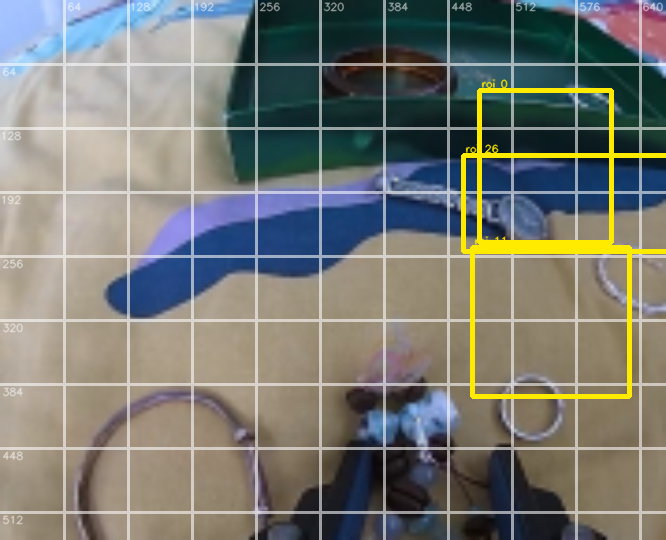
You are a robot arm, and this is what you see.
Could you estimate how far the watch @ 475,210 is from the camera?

About 16.1 centimeters.

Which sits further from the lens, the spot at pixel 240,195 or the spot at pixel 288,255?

The spot at pixel 240,195.

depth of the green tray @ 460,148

About 18.4 centimeters.

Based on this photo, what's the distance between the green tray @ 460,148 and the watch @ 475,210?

About 4.0 centimeters.

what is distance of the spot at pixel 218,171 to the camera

About 19.0 centimeters.

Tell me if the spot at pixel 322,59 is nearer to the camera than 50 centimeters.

Yes.

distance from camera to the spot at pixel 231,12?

About 37.7 centimeters.

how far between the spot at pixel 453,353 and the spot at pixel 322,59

About 23.0 centimeters.

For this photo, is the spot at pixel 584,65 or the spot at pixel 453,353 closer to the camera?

The spot at pixel 453,353.

